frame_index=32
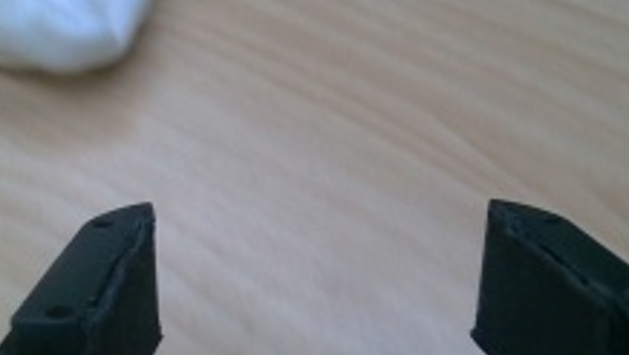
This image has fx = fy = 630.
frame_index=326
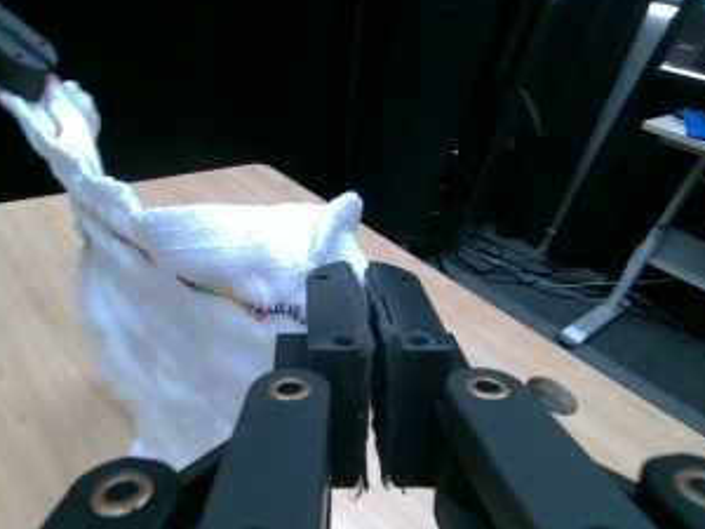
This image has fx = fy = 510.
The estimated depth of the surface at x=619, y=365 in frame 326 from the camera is 1778 millimetres.
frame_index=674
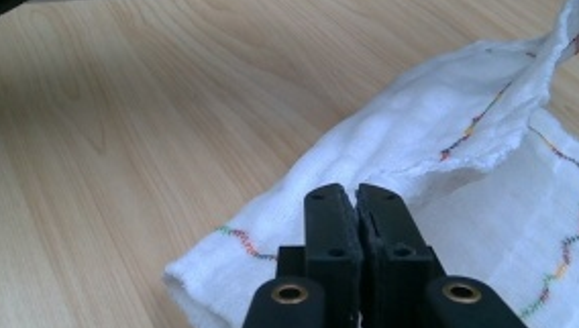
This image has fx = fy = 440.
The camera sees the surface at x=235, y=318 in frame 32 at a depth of 183 millimetres.
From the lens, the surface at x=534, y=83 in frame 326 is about 1918 millimetres away.
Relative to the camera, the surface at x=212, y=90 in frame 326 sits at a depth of 1444 millimetres.
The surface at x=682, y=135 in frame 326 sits 1379 millimetres from the camera.
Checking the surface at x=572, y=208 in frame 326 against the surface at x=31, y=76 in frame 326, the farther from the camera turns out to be the surface at x=572, y=208 in frame 326.
